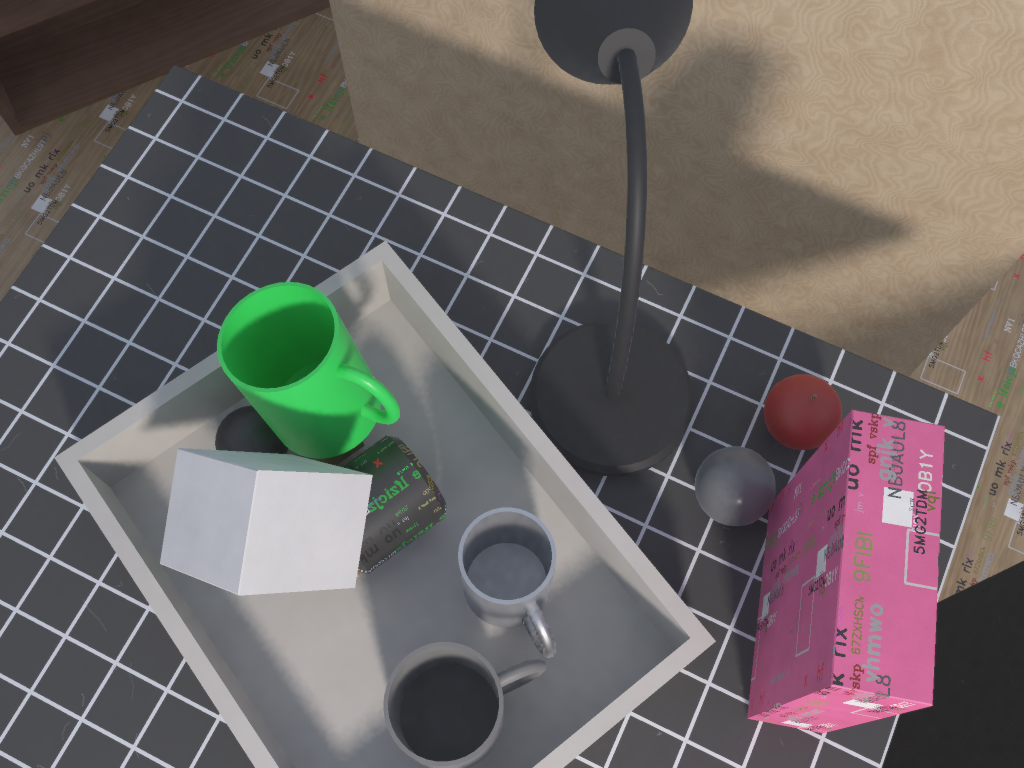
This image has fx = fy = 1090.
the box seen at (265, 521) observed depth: 681 millimeters
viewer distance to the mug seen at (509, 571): 846 millimeters
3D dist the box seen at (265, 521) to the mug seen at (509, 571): 233 millimeters
